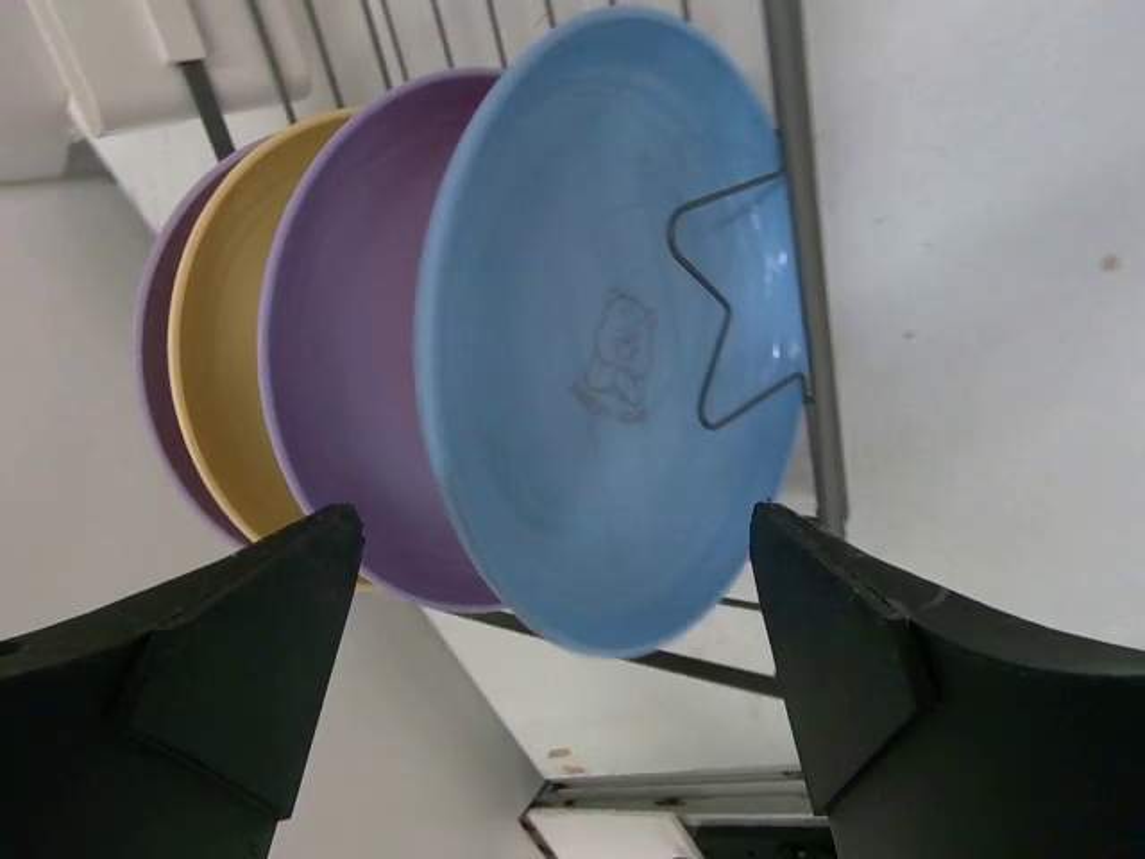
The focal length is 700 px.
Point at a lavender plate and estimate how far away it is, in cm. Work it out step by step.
Position in the image: (335, 314)
Opposite edges: (379, 101), (379, 584)
Size in pixels = 584 - 101 = 483 px
True size ≈ 15.0 cm
Distance from the camera = focal length × true size / size in pixels = 700 × 15.0 / 483 = 21.7 cm
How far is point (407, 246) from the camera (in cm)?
23.7
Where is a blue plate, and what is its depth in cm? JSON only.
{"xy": [598, 505], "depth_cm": 23.3}
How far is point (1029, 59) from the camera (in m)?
0.229
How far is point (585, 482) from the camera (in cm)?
22.9
